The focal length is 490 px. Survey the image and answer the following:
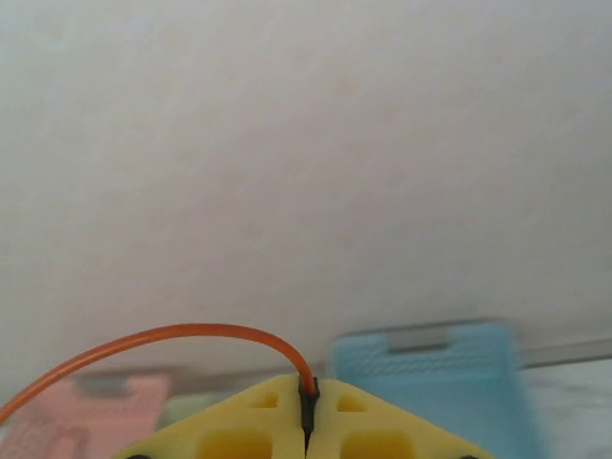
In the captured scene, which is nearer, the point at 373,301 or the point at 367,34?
the point at 367,34

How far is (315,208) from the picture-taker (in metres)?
0.508

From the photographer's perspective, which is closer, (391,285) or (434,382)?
(391,285)

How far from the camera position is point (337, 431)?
7.2 centimetres

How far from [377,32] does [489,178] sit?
0.188 m

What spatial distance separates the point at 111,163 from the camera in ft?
1.559

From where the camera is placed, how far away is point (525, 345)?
2.124 ft

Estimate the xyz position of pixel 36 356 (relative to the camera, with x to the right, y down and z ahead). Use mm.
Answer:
(-376, 177, 684)

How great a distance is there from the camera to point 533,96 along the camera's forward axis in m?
0.429

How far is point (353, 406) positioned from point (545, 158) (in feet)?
1.506

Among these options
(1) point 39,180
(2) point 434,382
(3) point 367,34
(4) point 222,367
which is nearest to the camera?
(3) point 367,34

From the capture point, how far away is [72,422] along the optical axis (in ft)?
2.283

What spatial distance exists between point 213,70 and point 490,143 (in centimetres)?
26.3

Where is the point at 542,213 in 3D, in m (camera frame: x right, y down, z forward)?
(0.247, -0.017, 0.511)

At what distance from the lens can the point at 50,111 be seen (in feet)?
1.442

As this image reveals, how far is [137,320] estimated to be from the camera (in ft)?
2.059

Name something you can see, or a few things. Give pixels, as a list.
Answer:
- orange cable (154, 337)

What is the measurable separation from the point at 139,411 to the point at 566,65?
637 millimetres
